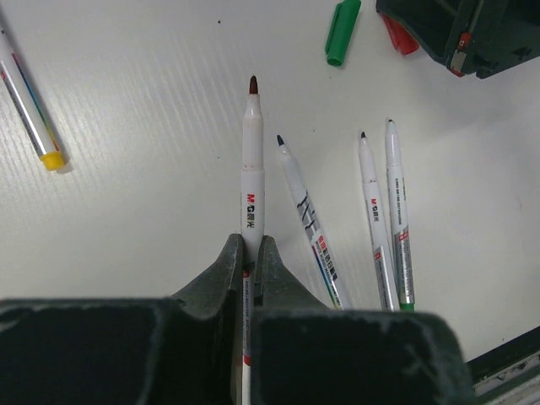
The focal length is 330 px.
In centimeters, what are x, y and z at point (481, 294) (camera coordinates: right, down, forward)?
(15.6, 6.6, 24.0)

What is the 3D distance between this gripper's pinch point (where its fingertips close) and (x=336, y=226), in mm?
80

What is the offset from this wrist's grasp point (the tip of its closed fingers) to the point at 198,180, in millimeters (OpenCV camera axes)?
(-43, -33, 49)

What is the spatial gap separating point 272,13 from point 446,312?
0.235 m

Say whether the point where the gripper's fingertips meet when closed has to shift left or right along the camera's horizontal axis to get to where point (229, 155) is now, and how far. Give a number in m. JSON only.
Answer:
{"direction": "left", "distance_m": 0.026}

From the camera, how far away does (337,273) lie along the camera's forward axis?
0.709 ft

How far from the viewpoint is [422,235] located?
22.9 cm

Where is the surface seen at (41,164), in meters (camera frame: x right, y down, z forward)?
(-0.127, -0.023, 0.182)

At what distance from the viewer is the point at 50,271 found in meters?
0.183

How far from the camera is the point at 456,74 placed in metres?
0.162

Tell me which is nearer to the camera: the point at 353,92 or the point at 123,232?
the point at 123,232

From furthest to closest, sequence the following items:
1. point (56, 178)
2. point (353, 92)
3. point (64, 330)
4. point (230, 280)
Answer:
point (353, 92)
point (56, 178)
point (230, 280)
point (64, 330)

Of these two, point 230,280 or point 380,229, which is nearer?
point 230,280

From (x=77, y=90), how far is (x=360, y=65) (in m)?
0.175

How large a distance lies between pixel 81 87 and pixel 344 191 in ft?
0.555

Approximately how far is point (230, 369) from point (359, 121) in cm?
19.1

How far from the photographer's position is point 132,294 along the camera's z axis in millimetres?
192

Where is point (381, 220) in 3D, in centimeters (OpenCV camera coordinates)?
(7.4, 1.0, 21.7)

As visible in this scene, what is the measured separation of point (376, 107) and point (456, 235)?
0.108 metres

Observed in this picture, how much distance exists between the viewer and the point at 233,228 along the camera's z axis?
0.203 meters

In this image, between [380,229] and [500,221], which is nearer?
[380,229]

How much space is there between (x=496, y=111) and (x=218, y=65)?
0.662ft

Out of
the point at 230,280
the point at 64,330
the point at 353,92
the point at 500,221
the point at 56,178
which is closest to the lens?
the point at 64,330

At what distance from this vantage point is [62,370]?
31 millimetres

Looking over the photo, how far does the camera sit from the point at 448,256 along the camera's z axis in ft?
0.767

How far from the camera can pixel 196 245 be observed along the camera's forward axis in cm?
19.9

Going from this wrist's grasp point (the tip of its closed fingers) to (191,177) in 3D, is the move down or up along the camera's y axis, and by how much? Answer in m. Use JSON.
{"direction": "up", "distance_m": 0.035}
